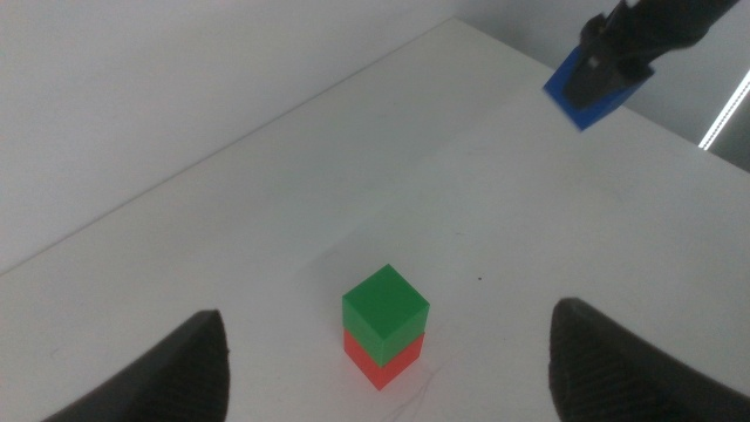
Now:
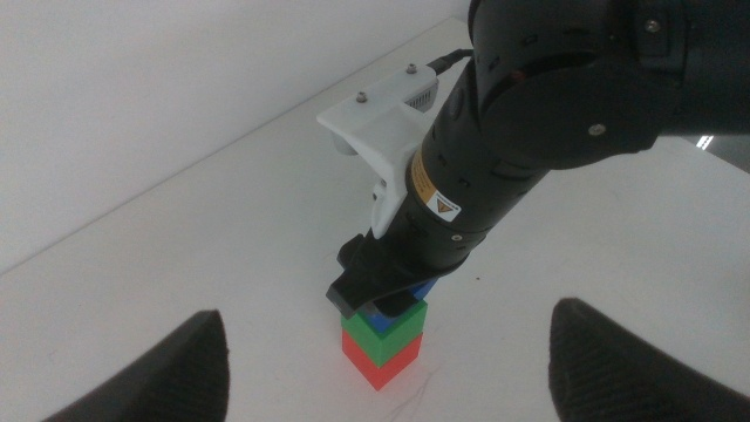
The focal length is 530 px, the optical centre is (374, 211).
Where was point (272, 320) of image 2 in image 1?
[274, 319]
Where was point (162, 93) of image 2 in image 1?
[164, 91]
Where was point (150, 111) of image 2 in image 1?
[152, 110]
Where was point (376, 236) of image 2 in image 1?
moved
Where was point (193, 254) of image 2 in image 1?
[195, 253]
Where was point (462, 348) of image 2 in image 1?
[464, 348]
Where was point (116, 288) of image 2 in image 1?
[118, 287]
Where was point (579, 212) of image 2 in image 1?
[581, 212]
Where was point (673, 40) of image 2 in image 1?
moved
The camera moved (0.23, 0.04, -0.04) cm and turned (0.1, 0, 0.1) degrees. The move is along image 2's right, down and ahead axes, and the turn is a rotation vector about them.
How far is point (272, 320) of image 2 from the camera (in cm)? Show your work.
Same point in image 1: (274, 319)
Lens distortion: small
With the camera's turn undone = (274, 319) rotated by (-0.1, 0, -0.1) degrees = (274, 320)
Disparity in x = 274 - 272 = 2 px, too small to triangulate
Depth by eye: about 54.6 cm
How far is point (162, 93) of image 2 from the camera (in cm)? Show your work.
Same point in image 1: (164, 91)
Lens distortion: small
With the camera's turn undone = (164, 91) rotated by (-0.1, 0, -0.1) degrees = (164, 92)
Disparity in x = 164 - 162 = 2 px, too small to triangulate
Depth by eye: about 57.7 cm
